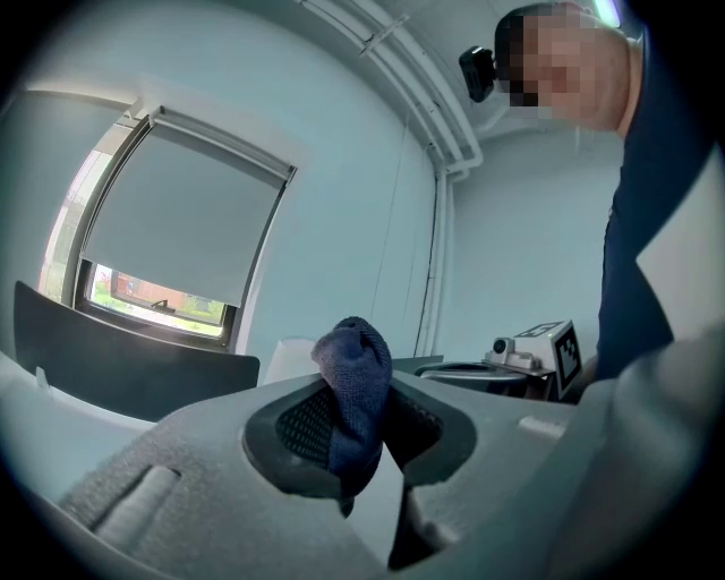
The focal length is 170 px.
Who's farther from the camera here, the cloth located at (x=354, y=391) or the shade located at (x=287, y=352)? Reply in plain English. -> Ranking the cloth located at (x=354, y=391) and the shade located at (x=287, y=352) by depth, the farther comes out as the shade.
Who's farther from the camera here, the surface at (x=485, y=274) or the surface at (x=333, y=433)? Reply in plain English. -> Ranking the surface at (x=485, y=274) and the surface at (x=333, y=433) by depth, the farther comes out as the surface at (x=485, y=274).
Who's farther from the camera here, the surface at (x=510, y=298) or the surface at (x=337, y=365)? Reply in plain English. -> Ranking the surface at (x=510, y=298) and the surface at (x=337, y=365) by depth, the farther comes out as the surface at (x=510, y=298).
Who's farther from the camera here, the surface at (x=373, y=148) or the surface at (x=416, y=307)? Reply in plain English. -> Ranking the surface at (x=373, y=148) and the surface at (x=416, y=307) by depth, the farther comes out as the surface at (x=416, y=307).
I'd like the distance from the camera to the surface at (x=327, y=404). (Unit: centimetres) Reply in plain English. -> The surface at (x=327, y=404) appears at a camera distance of 9.0 centimetres.
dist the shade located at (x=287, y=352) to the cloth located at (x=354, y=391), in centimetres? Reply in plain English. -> The cloth located at (x=354, y=391) lies at a distance from the shade located at (x=287, y=352) of about 11.9 centimetres.
